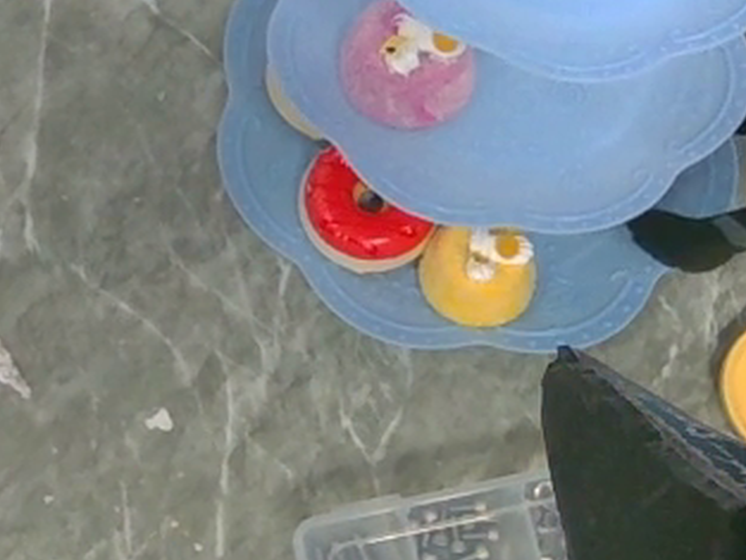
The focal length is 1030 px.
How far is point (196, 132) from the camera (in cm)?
53.6
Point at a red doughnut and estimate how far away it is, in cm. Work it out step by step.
Position in the image: (365, 234)
Opposite edges: (303, 181), (407, 261)
Span in pixels = √((407 − 303)² + (261 − 181)²) = 131 px
Real span ≈ 6.2 cm
Depth = focal length × real span / span in pixels = 1030 × 6.2 / 131 = 48.7 cm
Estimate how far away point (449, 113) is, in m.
0.418
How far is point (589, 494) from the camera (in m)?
0.125
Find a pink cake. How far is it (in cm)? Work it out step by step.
Position in the image: (408, 67)
Opposite edges: (348, 37), (458, 108)
Span in pixels = √((458 − 348)² + (108 − 37)²) = 131 px
Real span ≈ 5.3 cm
Depth = focal length × real span / span in pixels = 1030 × 5.3 / 131 = 41.7 cm
